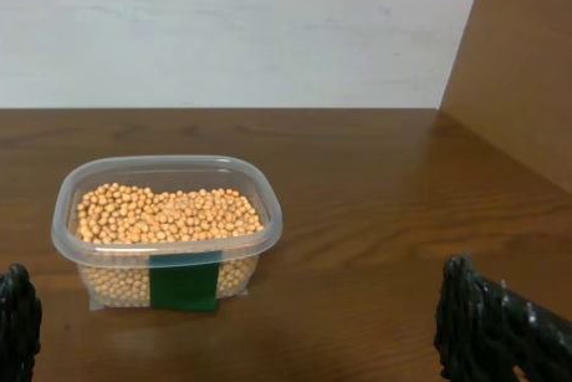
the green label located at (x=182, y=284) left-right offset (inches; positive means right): -1.3
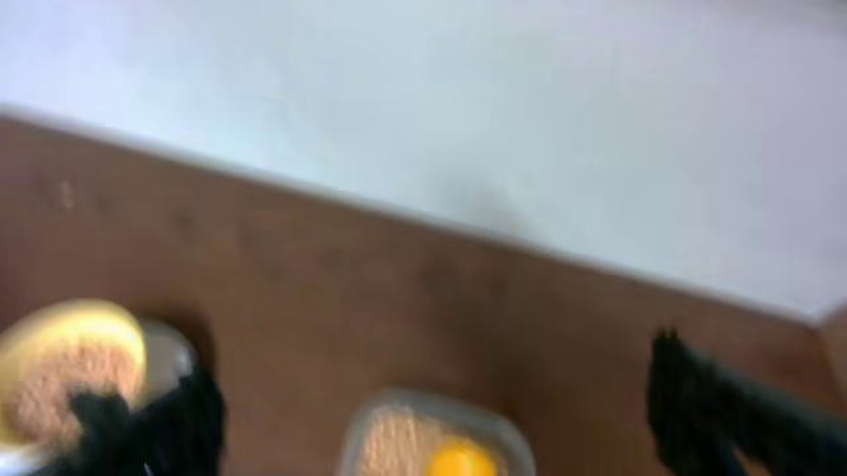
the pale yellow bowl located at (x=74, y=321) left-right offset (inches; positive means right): -12.0
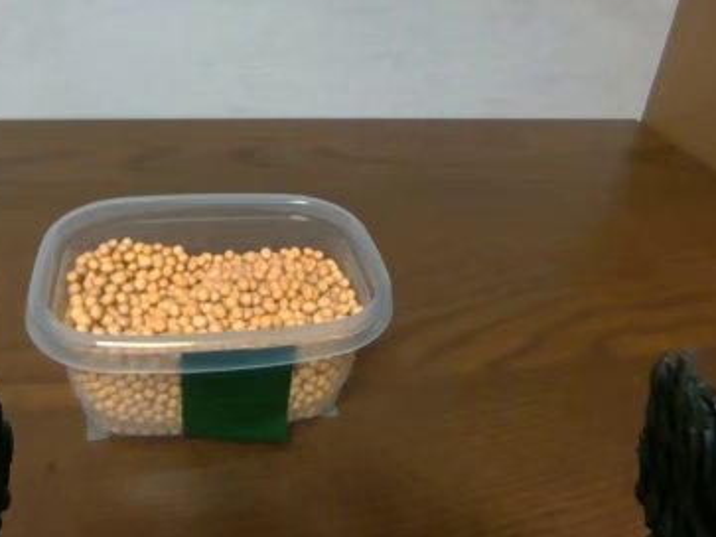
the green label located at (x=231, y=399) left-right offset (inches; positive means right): -1.4
